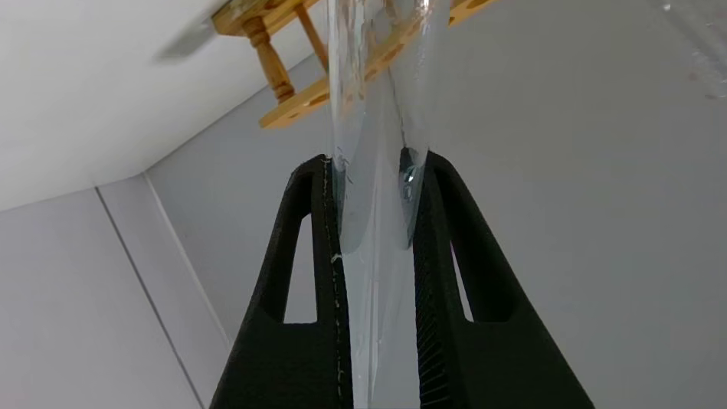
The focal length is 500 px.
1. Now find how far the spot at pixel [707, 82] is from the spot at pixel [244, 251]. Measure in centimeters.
About 53 centimeters.
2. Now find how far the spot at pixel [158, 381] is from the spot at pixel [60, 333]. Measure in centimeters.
About 14 centimeters.
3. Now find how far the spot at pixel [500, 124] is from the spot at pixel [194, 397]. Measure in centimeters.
About 51 centimeters.
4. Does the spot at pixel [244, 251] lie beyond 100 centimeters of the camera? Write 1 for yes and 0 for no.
0
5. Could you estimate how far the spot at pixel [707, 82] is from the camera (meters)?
About 0.42 meters.
